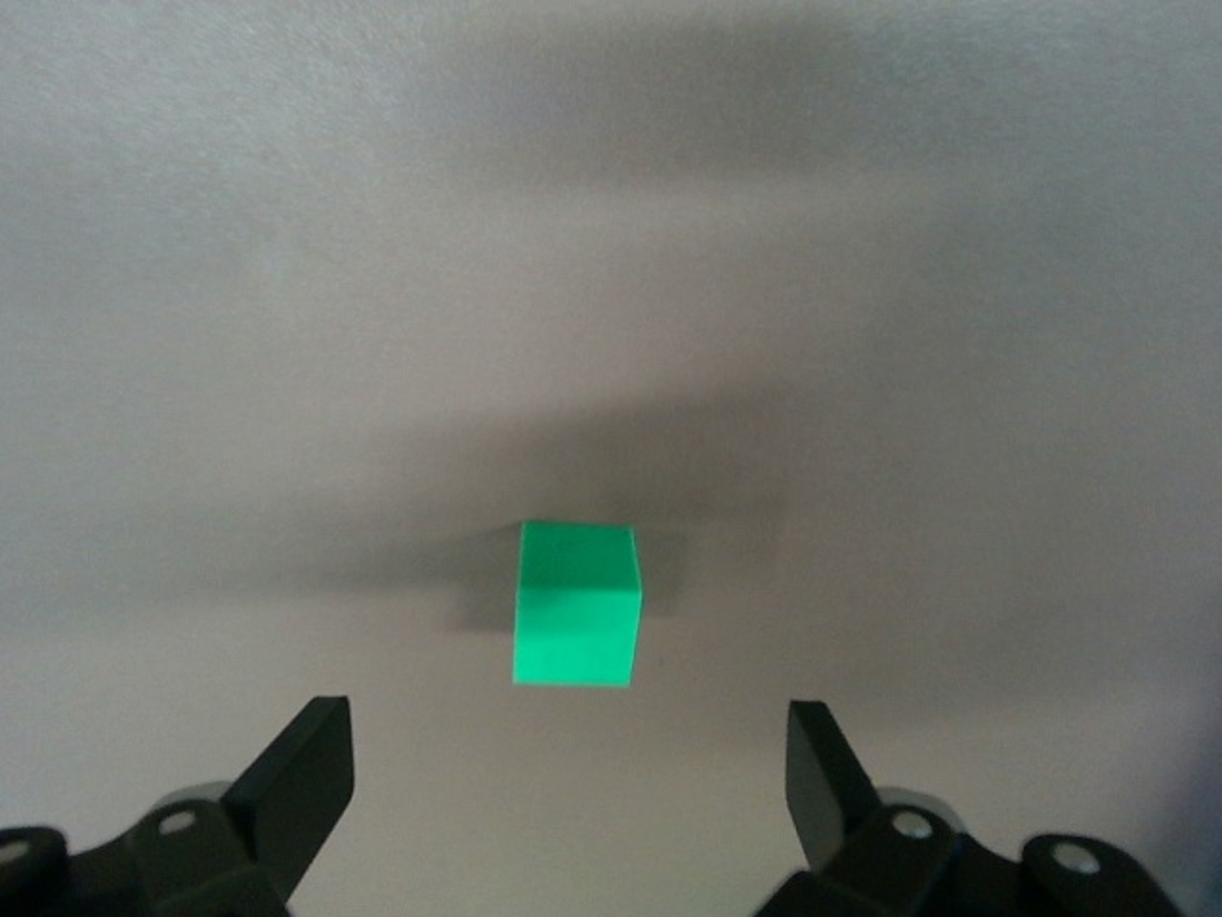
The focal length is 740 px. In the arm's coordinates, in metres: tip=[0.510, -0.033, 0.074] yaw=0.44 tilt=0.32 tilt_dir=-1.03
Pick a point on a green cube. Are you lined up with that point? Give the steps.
Green cube: pixel (579, 572)
Going straight down, the gripper lands at: (572, 677)
Error right in the picture ~ 0.003 m
Error up in the picture ~ 0.025 m
Picture right, in the arm's axes = (cos(yaw), sin(yaw)) = (cos(0.44), sin(0.44)) = (0.905, 0.426)
Picture up, in the arm's axes = (-sin(yaw), cos(yaw)) = (-0.426, 0.905)
Move = error right * picture right + error up * picture up = 0.003 * (0.905, 0.426) + 0.025 * (-0.426, 0.905) = (-0.008, 0.024) m
Target = tip + move = (0.510, -0.033) + (-0.008, 0.024) = (0.502, -0.009) m
Distance to move = sqrt((-0.008)**2 + 0.024**2) = 0.025 m
Lined up (within 0.02 m)? 0.025 >= 0.02, so no
